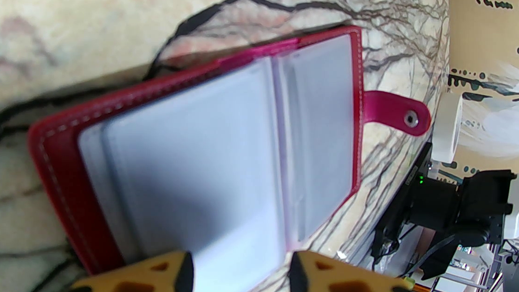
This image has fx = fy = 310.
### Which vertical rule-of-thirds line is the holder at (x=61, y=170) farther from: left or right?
Right

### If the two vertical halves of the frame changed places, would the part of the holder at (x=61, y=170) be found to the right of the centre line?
Yes

